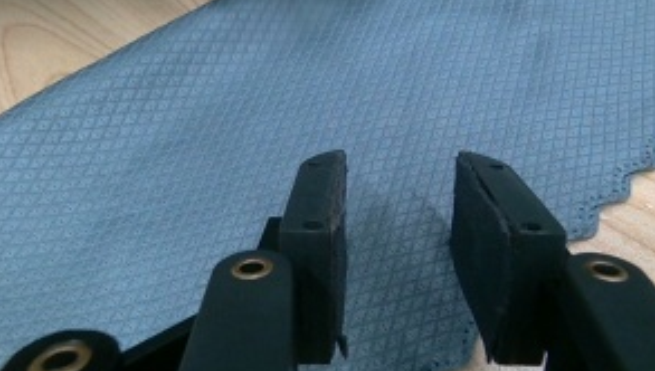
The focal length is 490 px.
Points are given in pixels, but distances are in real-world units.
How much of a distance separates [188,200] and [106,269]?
0.024 meters

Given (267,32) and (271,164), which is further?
(267,32)

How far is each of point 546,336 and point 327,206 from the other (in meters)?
0.038

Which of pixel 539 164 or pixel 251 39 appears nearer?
pixel 539 164

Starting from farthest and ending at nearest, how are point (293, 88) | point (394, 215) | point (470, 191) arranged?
point (293, 88) > point (394, 215) > point (470, 191)

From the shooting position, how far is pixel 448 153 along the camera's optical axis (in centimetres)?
12.2

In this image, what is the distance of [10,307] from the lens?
0.110m

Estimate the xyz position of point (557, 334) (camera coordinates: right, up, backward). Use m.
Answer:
(0.031, -0.020, -0.064)

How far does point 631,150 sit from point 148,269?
12.1cm

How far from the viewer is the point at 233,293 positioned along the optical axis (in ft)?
0.214

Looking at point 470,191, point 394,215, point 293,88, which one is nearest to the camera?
point 470,191

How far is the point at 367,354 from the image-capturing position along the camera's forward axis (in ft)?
0.322

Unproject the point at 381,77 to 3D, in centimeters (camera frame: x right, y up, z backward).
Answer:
(1.5, 3.1, -13.7)

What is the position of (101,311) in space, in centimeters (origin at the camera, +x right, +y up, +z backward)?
(-4.7, -2.7, -10.6)

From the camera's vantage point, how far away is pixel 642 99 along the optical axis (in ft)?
0.414

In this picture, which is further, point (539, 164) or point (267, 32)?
point (267, 32)

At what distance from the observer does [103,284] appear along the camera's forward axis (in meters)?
0.112

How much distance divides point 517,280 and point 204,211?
7.7cm

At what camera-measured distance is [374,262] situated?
10.8 cm

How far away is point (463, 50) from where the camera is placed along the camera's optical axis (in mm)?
140

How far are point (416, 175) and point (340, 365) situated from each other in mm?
49

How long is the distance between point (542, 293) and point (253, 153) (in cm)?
8.1

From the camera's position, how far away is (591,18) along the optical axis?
0.143 meters
